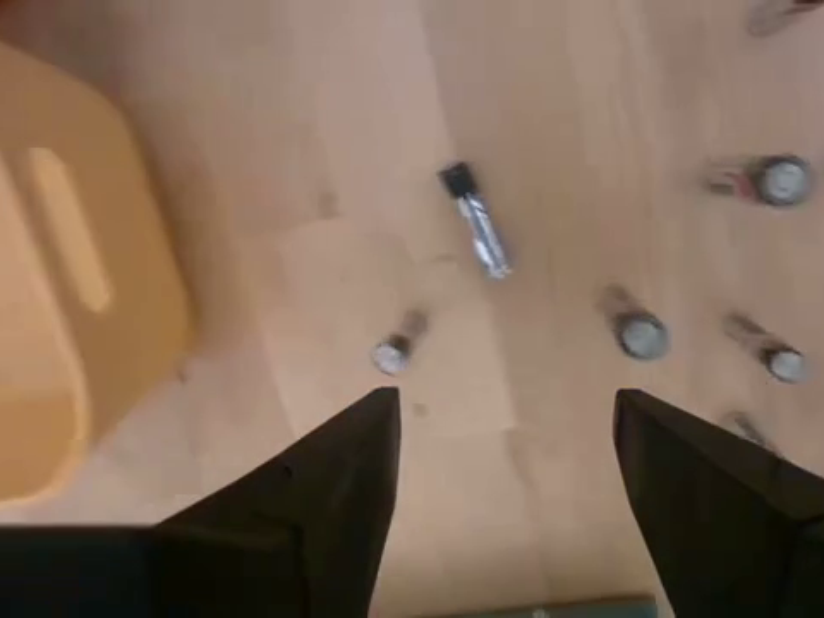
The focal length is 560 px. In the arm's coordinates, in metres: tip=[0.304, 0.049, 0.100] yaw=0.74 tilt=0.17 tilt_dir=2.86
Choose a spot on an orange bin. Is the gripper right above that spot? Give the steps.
Orange bin: pixel (54, 308)
Going straight down, the gripper lands at: (521, 311)
Gap right in the picture ≈ -0.122 m
Gap up in the picture ≈ 0.014 m
Picture right, in the arm's axes = (cos(yaw), sin(yaw)) = (cos(0.74), sin(0.74)) = (0.738, 0.674)
Picture up, in the arm's axes = (-sin(yaw), cos(yaw)) = (-0.674, 0.738)
Move = gap right · picture right + gap up · picture up = -0.122 · (0.738, 0.674) + 0.014 · (-0.674, 0.738) = (-0.099, -0.072) m
New position = tip + move = (0.304, 0.049) + (-0.099, -0.072) = (0.205, -0.023) m
Length of the move = √((-0.099)² + (-0.072)²) = 0.122 m
Lined up (within 0.02 m)? 0.122 ≥ 0.02, so no
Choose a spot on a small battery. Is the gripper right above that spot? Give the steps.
Small battery: pixel (778, 357)
Going straight down, the gripper lands at: (521, 311)
Gap right in the picture ≈ 0.095 m
Gap up in the picture ≈ -0.016 m
Picture right, in the arm's axes = (cos(yaw), sin(yaw)) = (cos(0.74), sin(0.74)) = (0.738, 0.674)
Picture up, in the arm's axes = (-sin(yaw), cos(yaw)) = (-0.674, 0.738)
Move = gap right · picture right + gap up · picture up = 0.095 · (0.738, 0.674) + (-0.016) · (-0.674, 0.738) = (0.081, 0.052) m
New position = tip + move = (0.304, 0.049) + (0.081, 0.052) = (0.385, 0.101) m
Length of the move = √(0.081² + 0.052²) = 0.096 m
Lined up (within 0.02 m)? 0.096 ≥ 0.02, so no
